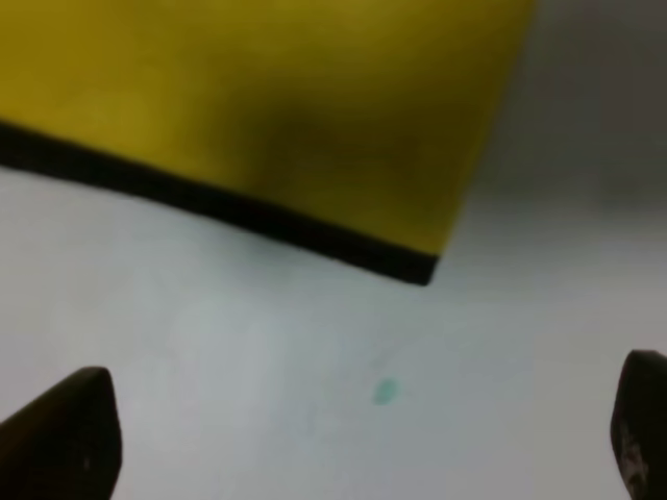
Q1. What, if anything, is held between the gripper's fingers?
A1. Nothing visible

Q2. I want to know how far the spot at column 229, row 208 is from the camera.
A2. 7.2 inches.

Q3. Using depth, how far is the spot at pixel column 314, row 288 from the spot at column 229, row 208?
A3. 1.3 inches.

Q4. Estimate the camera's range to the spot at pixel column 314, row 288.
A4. 7.4 inches.

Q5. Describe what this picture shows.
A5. A blurry close-up shows a yellow item with a black edge over a whitish surface with a small green mark, with dark gripper fingertips at the lower corners.

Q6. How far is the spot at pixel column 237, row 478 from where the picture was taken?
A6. 7.8 inches.

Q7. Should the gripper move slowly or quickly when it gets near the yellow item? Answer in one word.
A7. Slowly

